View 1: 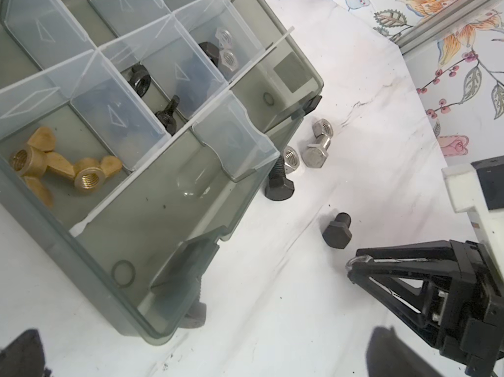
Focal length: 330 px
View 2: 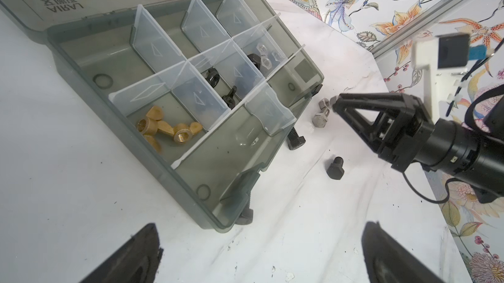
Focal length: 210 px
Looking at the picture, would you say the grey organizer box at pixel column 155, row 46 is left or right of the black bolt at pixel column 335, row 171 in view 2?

left

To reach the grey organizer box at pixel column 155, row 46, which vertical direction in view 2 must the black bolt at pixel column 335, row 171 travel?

up

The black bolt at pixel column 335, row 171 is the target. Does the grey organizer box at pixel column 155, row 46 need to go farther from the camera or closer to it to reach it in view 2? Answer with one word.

farther

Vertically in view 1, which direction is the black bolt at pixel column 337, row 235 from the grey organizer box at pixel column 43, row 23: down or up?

down

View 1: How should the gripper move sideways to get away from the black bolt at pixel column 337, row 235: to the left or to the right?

left

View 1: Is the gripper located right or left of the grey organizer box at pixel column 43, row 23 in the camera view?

right

